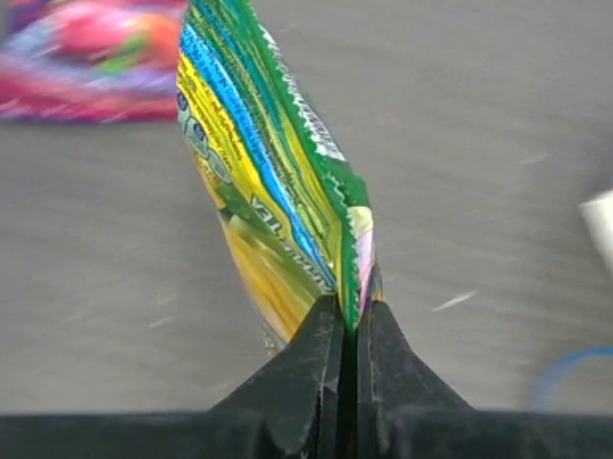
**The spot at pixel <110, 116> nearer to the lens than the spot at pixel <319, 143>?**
Nope.

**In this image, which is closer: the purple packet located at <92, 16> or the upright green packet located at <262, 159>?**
The upright green packet.

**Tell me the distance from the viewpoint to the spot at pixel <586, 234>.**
43.2 cm.

